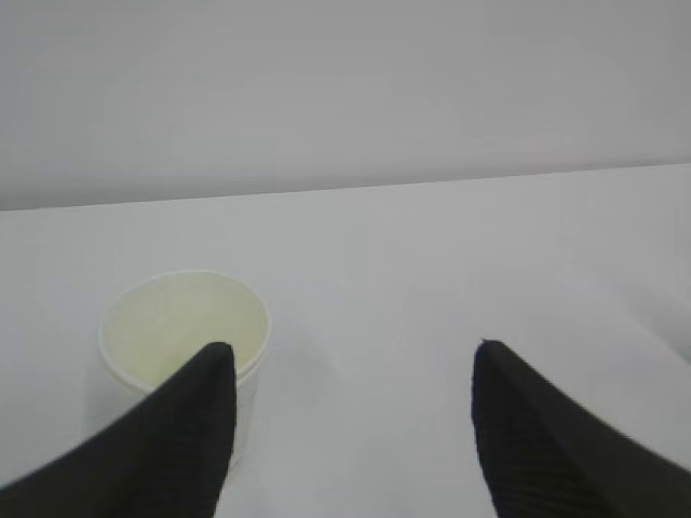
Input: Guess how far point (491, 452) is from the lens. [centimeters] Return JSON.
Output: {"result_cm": 10.3}
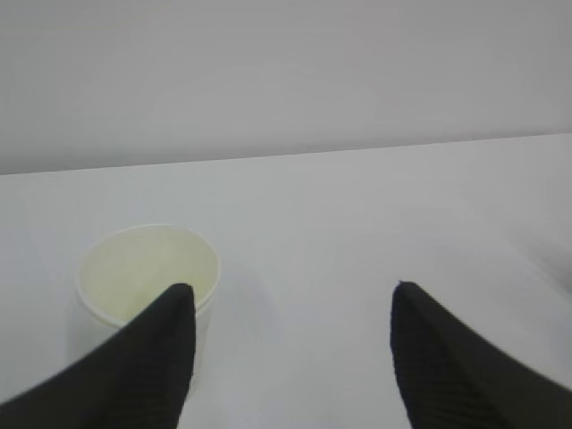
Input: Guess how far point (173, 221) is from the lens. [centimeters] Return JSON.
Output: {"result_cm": 39.0}
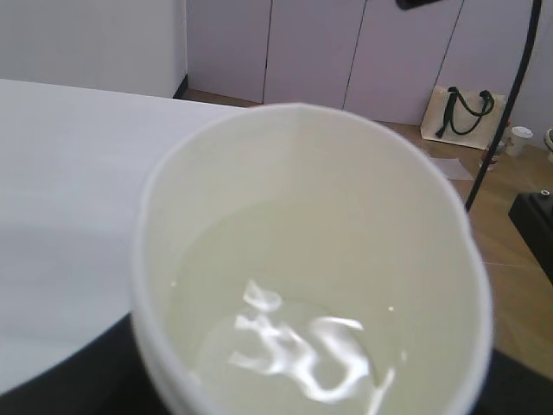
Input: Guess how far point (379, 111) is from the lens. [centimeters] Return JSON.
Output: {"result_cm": 212.3}
